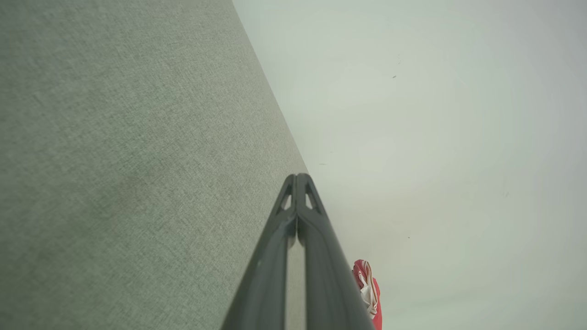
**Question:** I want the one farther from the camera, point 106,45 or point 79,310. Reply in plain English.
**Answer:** That's point 106,45.

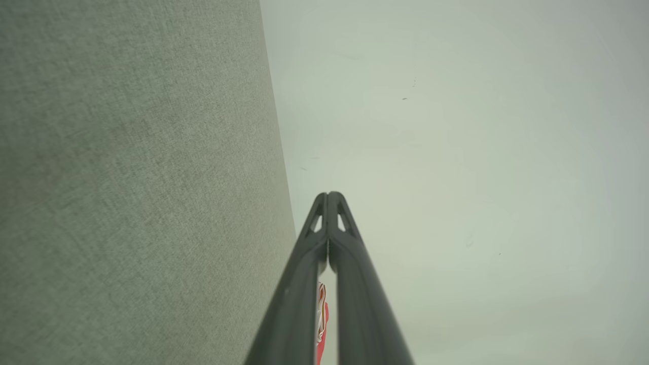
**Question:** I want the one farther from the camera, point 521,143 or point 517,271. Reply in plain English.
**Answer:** That's point 517,271.

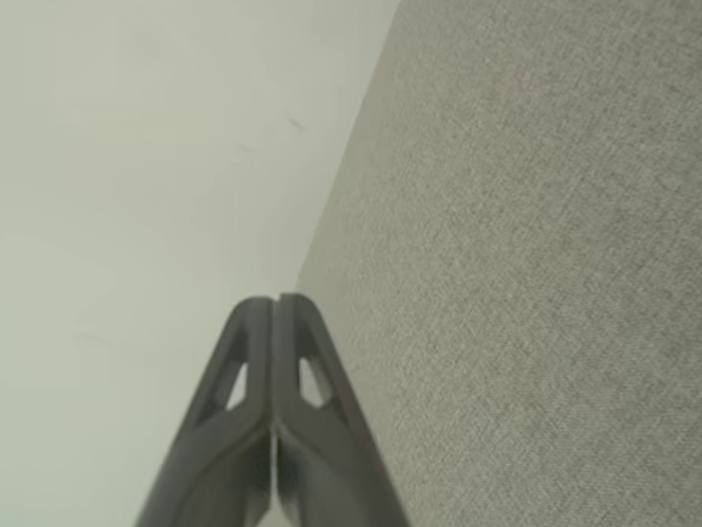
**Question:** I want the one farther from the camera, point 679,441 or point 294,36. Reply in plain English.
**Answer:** That's point 294,36.

